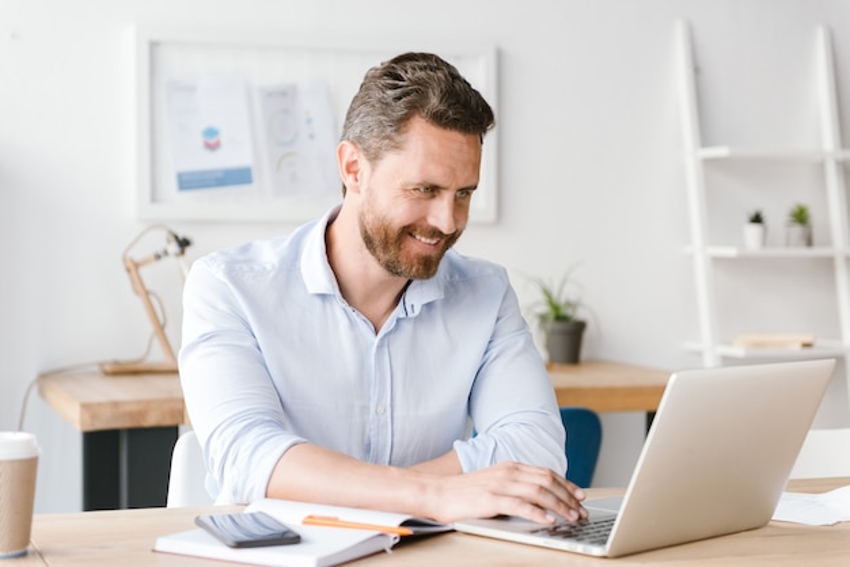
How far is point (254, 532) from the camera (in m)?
1.42
